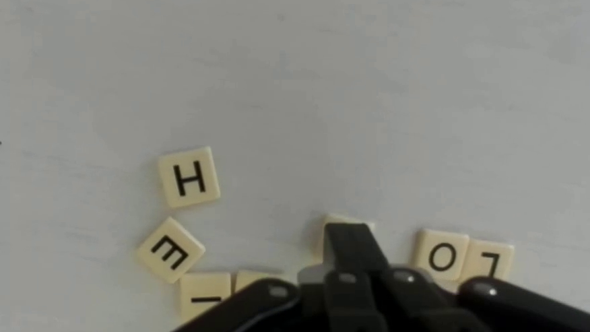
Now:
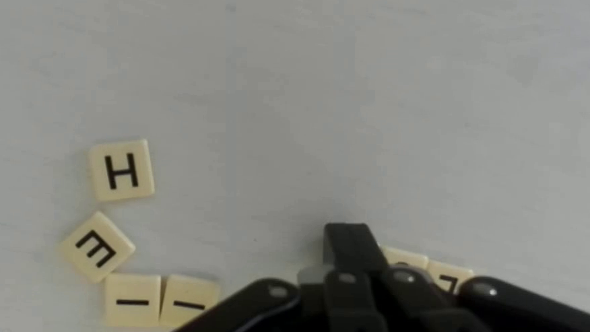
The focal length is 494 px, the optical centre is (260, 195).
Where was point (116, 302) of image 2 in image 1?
[191, 300]
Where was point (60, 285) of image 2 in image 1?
[138, 289]
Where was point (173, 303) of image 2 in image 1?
hidden
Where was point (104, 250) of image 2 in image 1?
[177, 253]
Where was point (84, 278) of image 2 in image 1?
[160, 280]
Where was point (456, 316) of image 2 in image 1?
on the gripper
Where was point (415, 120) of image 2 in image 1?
[459, 107]
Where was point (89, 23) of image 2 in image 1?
[151, 43]
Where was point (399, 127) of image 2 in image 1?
[445, 116]
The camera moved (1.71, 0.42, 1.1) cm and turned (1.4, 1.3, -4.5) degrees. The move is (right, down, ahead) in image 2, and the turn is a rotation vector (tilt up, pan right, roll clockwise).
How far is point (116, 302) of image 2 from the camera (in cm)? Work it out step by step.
Match in image 1: (191, 300)
Lens distortion: small
With the camera's turn undone = (191, 300) rotated by (-1.4, -1.3, 4.5) degrees = (171, 307)
Disparity in x = 171 - 116 = 55 px
Pixels from centre = 171 - 260 = -89 px
Depth = (focal length * move right - pixels from centre * move ahead) / disparity = (494 * 1.71 - (-89) * 1.1) / 55 = (844.74 - (-97.9)) / 55 = 942.64 / 55 = 17.1 cm
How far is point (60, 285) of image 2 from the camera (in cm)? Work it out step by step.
Match in image 1: (138, 289)
Lens distortion: small
With the camera's turn undone = (138, 289) rotated by (-1.4, -1.3, 4.5) degrees = (118, 292)
Disparity in x = 118 - 60 = 58 px
Pixels from centre = 118 - 260 = -142 px
Depth = (focal length * move right - pixels from centre * move ahead) / disparity = (494 * 1.71 - (-142) * 1.1) / 58 = (844.74 - (-156.2)) / 58 = 1000.94 / 58 = 17.3 cm
